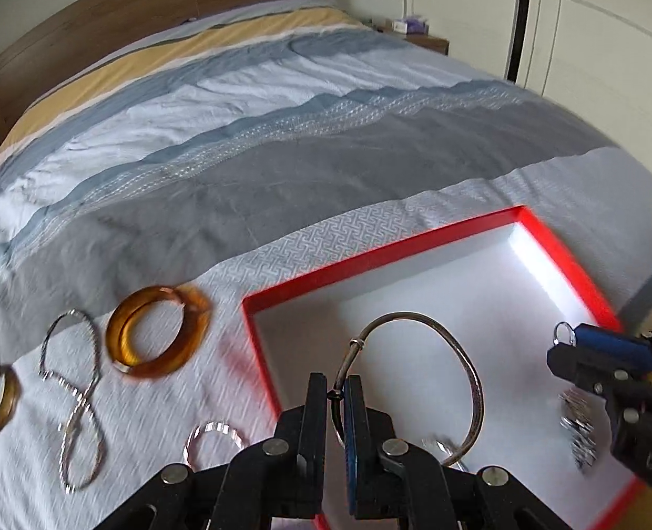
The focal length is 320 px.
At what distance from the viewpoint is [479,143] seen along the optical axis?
336 mm

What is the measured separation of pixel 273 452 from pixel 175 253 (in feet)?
0.730

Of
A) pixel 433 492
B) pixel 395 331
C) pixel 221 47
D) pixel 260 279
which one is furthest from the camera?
pixel 221 47

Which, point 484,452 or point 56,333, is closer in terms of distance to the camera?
point 484,452

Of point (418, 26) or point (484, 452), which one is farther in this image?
point (418, 26)

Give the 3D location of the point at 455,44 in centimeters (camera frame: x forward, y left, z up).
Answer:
(130.7, -64.9, 117.3)

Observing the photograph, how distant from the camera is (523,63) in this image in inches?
40.07

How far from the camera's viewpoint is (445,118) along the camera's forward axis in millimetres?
379

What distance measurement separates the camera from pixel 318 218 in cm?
26.0

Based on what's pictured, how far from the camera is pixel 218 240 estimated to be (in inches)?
10.05

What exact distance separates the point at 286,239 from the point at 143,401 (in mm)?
157

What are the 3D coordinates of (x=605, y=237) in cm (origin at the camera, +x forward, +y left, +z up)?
(23.6, -28.0, 3.8)

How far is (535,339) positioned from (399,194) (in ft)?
0.535

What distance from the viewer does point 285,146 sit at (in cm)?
34.6

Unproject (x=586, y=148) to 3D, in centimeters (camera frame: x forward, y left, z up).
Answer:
(35.1, -38.8, 19.1)

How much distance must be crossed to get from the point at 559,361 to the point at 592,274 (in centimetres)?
14.3

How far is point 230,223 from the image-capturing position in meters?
0.268

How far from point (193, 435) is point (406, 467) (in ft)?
0.468

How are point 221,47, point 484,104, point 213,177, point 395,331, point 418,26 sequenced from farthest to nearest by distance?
1. point 418,26
2. point 221,47
3. point 484,104
4. point 213,177
5. point 395,331

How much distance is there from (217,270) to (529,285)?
0.233 meters

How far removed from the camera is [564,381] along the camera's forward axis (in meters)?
0.158

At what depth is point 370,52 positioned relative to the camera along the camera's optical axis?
0.691m

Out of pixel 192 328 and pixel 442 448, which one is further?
pixel 192 328
